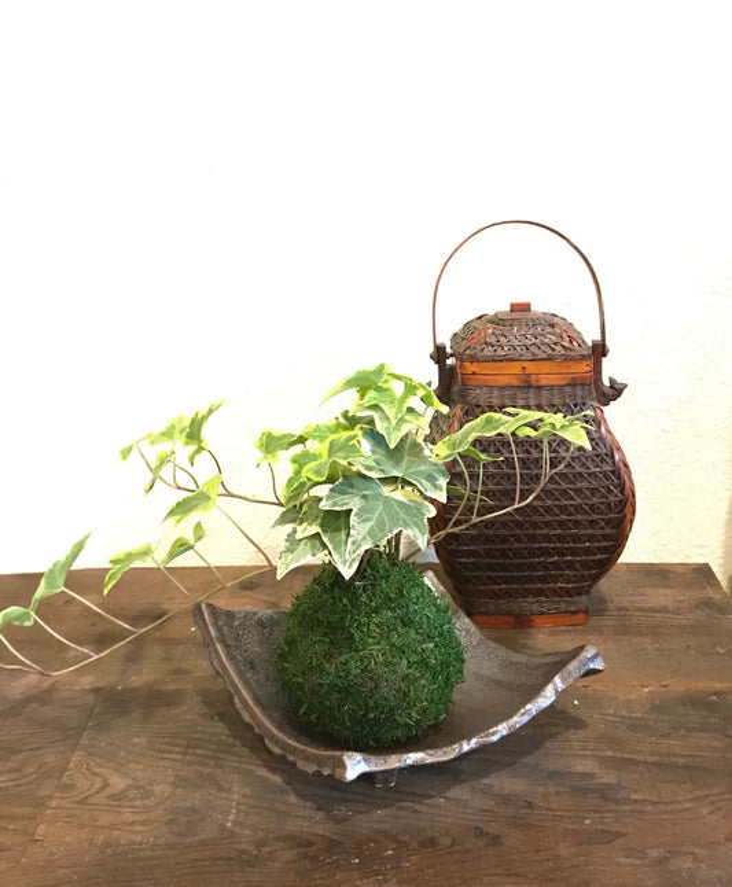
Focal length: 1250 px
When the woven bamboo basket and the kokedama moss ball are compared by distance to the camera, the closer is the kokedama moss ball.
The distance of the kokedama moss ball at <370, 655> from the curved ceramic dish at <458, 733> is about 7.5 cm.
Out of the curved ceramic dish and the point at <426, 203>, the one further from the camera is the point at <426, 203>.
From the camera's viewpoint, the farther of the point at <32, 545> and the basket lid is the point at <32, 545>.
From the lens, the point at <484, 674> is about 73.1 cm away.
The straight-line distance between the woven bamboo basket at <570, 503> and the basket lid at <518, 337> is 10.8 cm.
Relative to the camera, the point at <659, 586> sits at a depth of 85.9 cm.
